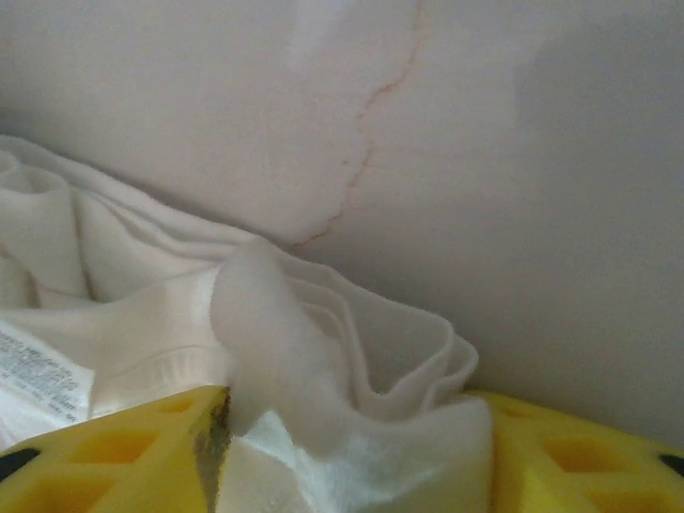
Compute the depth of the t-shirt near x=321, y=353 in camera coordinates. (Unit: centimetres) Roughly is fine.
Looks like 8 centimetres.
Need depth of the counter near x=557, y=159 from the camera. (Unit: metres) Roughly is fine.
Around 0.07 metres.
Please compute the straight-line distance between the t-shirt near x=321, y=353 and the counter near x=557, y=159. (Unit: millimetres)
Looks like 52 millimetres.
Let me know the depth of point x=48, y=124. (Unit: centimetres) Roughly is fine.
It's about 13 centimetres away.
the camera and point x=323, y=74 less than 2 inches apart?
no
